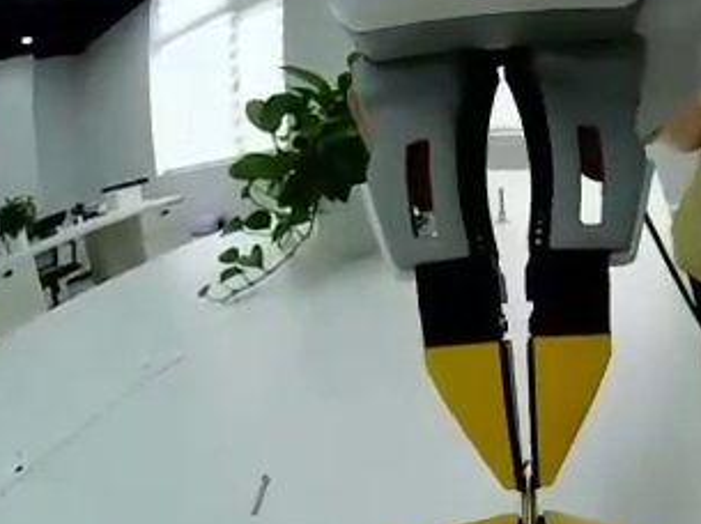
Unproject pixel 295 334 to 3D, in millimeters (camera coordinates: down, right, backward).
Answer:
(84, -69, -582)

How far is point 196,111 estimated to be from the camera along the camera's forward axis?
3.57 meters

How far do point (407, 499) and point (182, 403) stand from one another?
0.28 meters

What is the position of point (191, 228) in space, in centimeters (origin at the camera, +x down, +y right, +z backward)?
(-27.0, -127.3, -370.1)

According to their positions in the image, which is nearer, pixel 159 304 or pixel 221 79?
pixel 159 304

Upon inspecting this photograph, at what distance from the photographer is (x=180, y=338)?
0.64 metres

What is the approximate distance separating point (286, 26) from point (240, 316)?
2.67 m

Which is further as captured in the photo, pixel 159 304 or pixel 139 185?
pixel 139 185

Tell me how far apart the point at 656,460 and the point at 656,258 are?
0.48m

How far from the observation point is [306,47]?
277.4cm

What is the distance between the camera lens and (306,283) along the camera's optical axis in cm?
77.0

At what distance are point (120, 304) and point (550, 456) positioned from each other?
35.67 inches

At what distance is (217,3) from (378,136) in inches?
150.01

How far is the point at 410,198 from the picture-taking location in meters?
0.13

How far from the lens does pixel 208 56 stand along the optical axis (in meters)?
3.39

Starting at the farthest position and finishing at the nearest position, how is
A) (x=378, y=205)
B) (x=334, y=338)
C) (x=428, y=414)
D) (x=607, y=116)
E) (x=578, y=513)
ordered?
(x=334, y=338), (x=428, y=414), (x=578, y=513), (x=378, y=205), (x=607, y=116)

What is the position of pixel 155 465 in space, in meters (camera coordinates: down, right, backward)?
(0.159, -0.179, -0.366)

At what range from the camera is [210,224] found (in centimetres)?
360.4

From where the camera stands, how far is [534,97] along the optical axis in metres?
0.12

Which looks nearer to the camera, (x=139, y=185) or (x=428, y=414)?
(x=428, y=414)

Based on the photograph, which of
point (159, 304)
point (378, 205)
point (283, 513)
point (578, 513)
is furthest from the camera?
point (159, 304)

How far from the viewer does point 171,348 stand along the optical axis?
2.001ft

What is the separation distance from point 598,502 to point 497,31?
26.0cm
